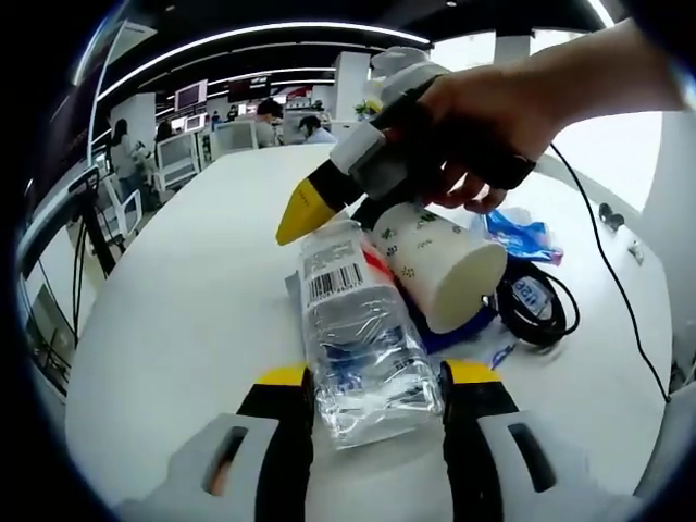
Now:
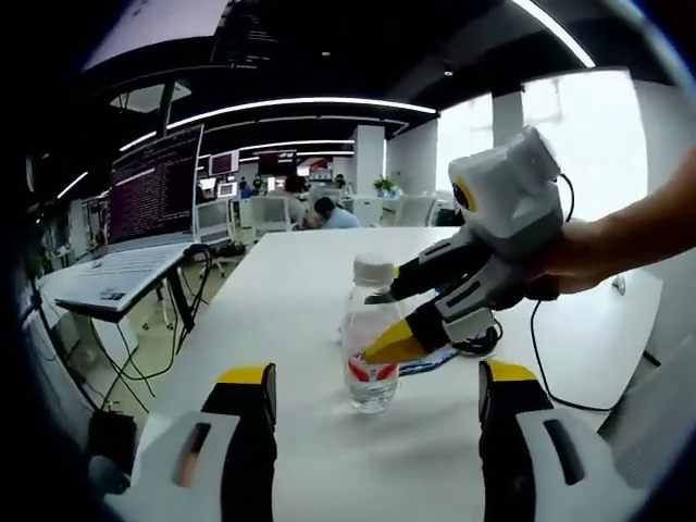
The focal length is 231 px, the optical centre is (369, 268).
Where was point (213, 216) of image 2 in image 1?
[177, 152]
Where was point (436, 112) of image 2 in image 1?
[430, 43]
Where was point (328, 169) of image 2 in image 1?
[307, 97]
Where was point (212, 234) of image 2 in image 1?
[177, 171]
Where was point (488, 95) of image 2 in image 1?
[492, 33]
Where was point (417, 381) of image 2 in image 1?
hidden
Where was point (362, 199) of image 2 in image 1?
[341, 123]
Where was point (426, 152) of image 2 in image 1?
hidden
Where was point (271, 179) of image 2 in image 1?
[242, 107]
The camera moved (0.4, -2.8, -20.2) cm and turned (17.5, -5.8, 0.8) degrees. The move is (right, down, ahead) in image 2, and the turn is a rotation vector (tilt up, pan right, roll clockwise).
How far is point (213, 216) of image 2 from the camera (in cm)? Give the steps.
Match in image 1: (177, 152)
Lens distortion: too large to triangulate
Depth by eye ≈ 223.0 cm
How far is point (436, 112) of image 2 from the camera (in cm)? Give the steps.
Match in image 1: (430, 43)
Lens distortion: too large to triangulate
Depth by eye ≈ 383.8 cm
